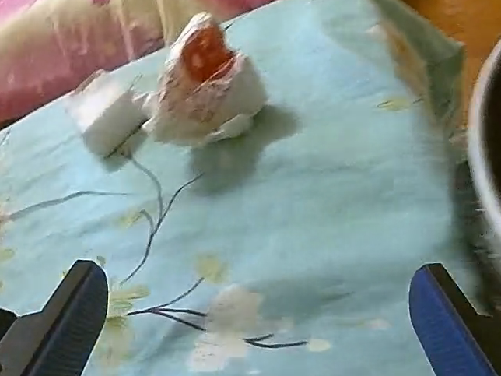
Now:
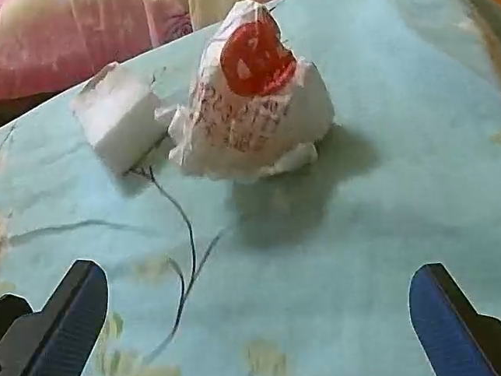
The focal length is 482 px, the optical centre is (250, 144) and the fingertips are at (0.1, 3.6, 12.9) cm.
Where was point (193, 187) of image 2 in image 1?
[161, 157]
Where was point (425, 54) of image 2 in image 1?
[337, 52]
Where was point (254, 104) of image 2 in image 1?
[204, 86]
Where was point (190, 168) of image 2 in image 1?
[157, 136]
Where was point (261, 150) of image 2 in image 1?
[210, 120]
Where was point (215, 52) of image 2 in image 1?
[177, 50]
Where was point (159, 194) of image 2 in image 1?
[135, 167]
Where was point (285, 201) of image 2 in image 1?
[229, 159]
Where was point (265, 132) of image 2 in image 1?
[212, 106]
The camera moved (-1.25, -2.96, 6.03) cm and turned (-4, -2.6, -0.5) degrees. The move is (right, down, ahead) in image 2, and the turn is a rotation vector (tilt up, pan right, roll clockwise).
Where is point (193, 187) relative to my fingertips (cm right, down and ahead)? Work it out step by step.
Match in image 1: (161, 157)
Lens distortion: small
Corrected for the turn = (161, 157) rotated by (4, 2.6, 0.5) degrees = (183, 123)
Parallax in y = 123 - 187 = -64 px
Pixels from centre = 123 - 144 = -21 px
Depth = (focal length × move down - pixels from centre × move ahead) / parallax = (482 × (-2.96) - (-21) × 6.03) / (-64) = (-1426.72 - (-126.63)) / (-64) = -1300.09 / (-64) = 20.3 cm
Right of the camera = (x - centre x) × depth / focal length = (193 - 250) × 20.3 / 482 = -2.4 cm
Down from the camera = (y - centre y) × depth / focal length = (187 - 144) × 20.3 / 482 = 1.8 cm
Offset = (right, down, depth) - fingertips = (-2.4, 1.8, 20.3) - (0.1, 3.6, 12.9) = (-2.5, -1.8, 7.4) cm
Would the fingertips close on that exact spot? no
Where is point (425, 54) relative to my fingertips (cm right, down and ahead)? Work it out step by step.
Match in image 1: (337, 52)
Lens distortion: too large to triangulate
Depth by eye ≈ 18.9 cm
Right of the camera ≈ 7.3 cm
Down from the camera ≈ -3.7 cm
Offset = (right, down, depth) - fingertips = (7.3, -3.7, 18.9) - (0.1, 3.6, 12.9) = (7.2, -7.3, 6.0) cm
Would the fingertips close on that exact spot? no
